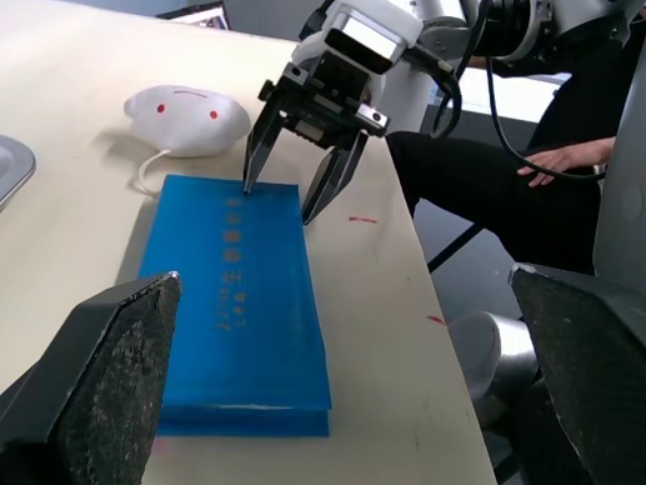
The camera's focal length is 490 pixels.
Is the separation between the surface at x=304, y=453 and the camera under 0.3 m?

Yes

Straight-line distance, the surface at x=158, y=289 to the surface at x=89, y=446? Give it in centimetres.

~3.1 cm

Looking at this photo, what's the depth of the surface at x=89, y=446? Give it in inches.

Close to 2.4 in.

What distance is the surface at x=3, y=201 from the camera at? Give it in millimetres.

The surface at x=3, y=201 sits about 250 mm away.

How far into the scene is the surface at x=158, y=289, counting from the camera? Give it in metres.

Around 0.086 m.

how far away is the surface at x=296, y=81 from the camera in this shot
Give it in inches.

I'd say 11.4 in.

